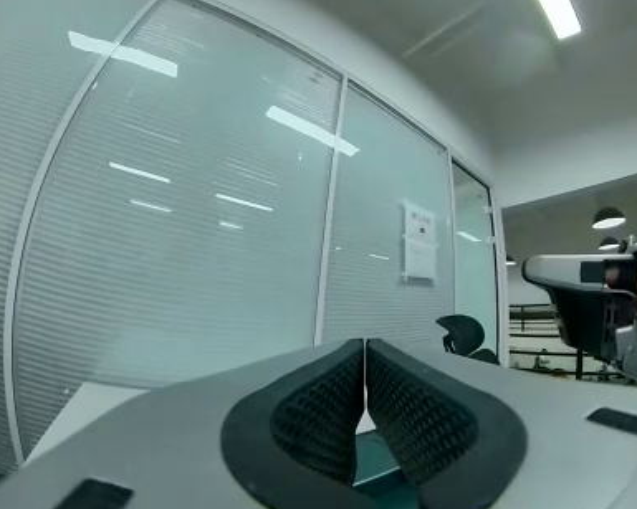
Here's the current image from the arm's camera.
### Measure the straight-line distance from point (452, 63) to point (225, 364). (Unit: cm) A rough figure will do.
344 cm

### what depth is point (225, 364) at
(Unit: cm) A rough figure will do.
91 cm

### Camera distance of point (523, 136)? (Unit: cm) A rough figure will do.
217 cm

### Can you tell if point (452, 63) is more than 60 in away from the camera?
yes

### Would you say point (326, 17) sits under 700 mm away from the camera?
no

